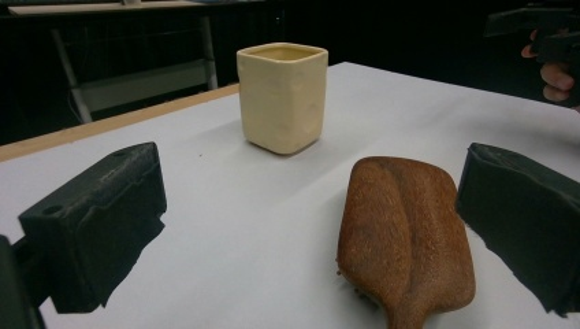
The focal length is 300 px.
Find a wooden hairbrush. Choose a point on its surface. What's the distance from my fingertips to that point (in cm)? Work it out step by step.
Where the fingertips would meet: at (317, 181), depth ≈ 11.2 cm
Wooden hairbrush: at (402, 240), depth ≈ 18.1 cm
Ahead = object depth - fingertip depth = 18.1 - 11.2 = 6.9 cm
Right of the fingertips ≈ 5.9 cm
Down from the fingertips ≈ 4.0 cm
Total distance = √(ahead² + right² + down²) = √(6.9² + 5.9² + 4.0²) = 9.9 cm
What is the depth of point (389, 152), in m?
0.36
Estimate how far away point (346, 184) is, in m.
0.30
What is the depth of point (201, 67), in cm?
185.7
